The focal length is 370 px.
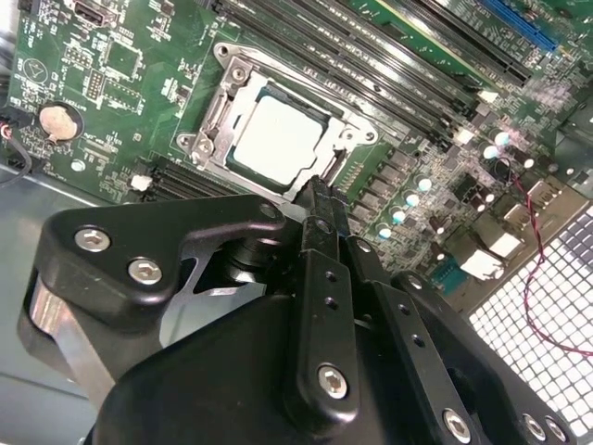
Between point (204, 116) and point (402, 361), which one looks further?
point (204, 116)

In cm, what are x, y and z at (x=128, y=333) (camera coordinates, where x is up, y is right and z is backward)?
(-2.1, -3.1, -6.8)

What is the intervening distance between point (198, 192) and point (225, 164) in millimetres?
23

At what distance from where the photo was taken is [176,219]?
3.43 inches

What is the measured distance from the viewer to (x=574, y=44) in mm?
167

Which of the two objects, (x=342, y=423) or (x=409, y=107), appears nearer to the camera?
(x=342, y=423)

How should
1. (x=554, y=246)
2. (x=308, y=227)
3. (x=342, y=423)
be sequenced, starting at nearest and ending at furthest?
(x=342, y=423)
(x=308, y=227)
(x=554, y=246)

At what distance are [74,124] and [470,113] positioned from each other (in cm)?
21.8

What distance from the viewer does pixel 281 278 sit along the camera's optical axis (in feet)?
0.362

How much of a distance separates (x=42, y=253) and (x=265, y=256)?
0.057 m

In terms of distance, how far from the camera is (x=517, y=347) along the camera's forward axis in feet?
0.670

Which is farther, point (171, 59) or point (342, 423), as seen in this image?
point (171, 59)

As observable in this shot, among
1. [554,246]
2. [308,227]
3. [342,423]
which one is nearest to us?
[342,423]

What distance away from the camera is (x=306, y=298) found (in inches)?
3.14

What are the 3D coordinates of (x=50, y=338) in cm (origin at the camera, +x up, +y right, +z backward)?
(-2.4, -5.0, -7.5)

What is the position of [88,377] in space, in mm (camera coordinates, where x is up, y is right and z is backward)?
(-28, -37, -65)

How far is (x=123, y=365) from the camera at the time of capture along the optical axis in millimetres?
63

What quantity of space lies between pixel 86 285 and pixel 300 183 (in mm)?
168

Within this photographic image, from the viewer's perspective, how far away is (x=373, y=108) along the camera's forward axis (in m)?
0.207

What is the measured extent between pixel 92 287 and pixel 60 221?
0.052 ft

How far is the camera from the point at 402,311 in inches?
3.70

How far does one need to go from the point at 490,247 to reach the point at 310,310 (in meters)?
0.190

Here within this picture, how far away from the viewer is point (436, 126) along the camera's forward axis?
0.209 meters
